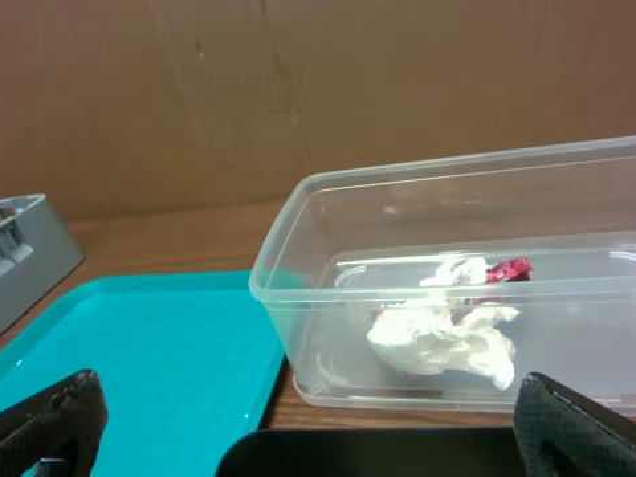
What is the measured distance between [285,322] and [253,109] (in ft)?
1.315

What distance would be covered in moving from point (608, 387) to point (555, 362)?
3.8 cm

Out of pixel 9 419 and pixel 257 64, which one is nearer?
pixel 9 419

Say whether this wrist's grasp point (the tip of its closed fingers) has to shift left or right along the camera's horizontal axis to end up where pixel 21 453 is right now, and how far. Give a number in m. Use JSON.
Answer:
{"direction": "left", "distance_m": 0.046}

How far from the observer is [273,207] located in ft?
2.084

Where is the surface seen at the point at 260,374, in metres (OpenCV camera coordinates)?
(-0.047, 0.110, 0.347)

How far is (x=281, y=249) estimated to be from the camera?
1.090ft

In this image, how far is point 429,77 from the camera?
0.539m

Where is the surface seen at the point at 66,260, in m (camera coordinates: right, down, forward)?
(-0.348, 0.030, 0.583)

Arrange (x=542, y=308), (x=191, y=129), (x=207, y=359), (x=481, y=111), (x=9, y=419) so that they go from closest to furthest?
1. (x=9, y=419)
2. (x=542, y=308)
3. (x=207, y=359)
4. (x=481, y=111)
5. (x=191, y=129)

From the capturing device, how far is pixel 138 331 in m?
0.428

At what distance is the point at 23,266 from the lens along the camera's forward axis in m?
0.520

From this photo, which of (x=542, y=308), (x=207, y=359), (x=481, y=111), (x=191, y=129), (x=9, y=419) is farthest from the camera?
(x=191, y=129)

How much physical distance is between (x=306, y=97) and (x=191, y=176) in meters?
0.225

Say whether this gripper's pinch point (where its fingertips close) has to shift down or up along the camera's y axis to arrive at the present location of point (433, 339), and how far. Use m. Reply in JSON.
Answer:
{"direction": "down", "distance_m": 0.027}

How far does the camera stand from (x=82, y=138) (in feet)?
2.167

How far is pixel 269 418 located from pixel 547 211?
298 millimetres

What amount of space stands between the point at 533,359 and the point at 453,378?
0.165 ft

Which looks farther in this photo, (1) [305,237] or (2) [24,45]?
(2) [24,45]

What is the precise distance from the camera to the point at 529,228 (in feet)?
1.326

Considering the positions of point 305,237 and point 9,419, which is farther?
point 305,237

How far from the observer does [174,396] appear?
34.4 centimetres

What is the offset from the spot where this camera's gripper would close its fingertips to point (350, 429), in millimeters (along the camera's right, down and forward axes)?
(20, 72, 144)

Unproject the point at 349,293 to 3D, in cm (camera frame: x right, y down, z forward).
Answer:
(1.8, 3.1, 24.7)

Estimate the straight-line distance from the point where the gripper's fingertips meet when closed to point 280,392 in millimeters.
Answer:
249

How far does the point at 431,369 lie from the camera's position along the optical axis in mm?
277

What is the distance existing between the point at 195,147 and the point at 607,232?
1.725 feet
